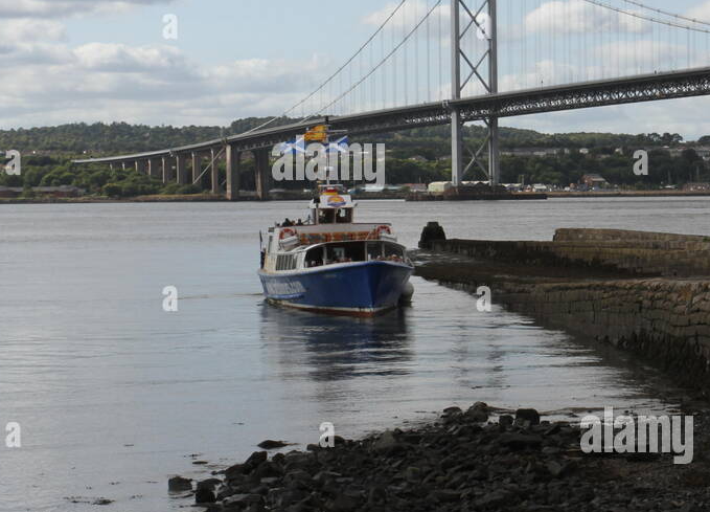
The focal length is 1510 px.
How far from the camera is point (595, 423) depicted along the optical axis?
1535 centimetres

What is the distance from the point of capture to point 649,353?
75.4 ft

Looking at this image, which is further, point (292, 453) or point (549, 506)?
point (292, 453)

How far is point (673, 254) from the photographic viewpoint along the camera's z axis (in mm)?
34930

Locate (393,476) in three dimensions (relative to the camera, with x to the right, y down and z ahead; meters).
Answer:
(0.32, 1.83, 12.60)

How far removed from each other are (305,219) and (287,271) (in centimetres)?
292

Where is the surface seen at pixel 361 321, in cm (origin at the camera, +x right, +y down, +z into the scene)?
(13, 143, 3284)

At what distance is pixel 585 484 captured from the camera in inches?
471

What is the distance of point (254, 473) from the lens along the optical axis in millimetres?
13320

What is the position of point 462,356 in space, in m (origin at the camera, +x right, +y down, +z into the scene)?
(1.78, 1.66, 25.09)

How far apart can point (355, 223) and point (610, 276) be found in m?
6.77

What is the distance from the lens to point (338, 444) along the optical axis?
1482 cm

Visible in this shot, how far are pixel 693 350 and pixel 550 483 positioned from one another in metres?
9.04

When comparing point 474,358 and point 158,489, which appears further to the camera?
point 474,358

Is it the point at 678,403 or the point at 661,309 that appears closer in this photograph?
the point at 678,403

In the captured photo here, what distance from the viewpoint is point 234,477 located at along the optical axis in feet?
43.8

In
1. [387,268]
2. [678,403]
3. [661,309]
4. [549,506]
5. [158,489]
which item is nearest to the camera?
[549,506]

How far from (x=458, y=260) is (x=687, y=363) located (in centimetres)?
3108

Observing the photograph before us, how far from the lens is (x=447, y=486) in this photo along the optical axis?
1202cm

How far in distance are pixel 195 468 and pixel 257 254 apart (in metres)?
51.7

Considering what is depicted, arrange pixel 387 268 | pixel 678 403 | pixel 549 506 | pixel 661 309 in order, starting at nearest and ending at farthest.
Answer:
pixel 549 506
pixel 678 403
pixel 661 309
pixel 387 268

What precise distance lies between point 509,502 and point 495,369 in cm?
1206

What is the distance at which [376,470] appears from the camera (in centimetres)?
1306
